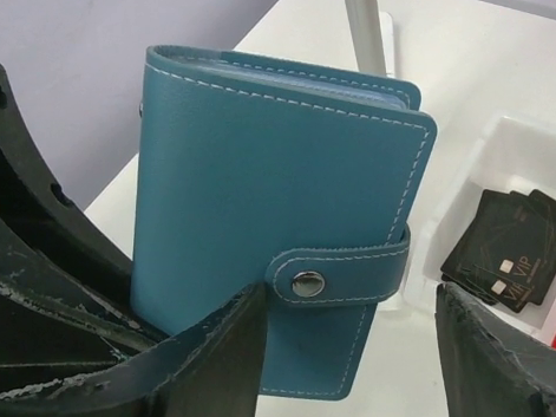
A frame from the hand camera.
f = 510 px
With the camera turning leftward, would whatever is at the centre of the current view leave the shot later or earlier than the white tray located at 529,155? -> later
In photo terms, if a rope tied to the white tray located at 529,155 is pulled rightwards, does the white tray located at 529,155 move toward the centre or away from the centre? -> away from the centre
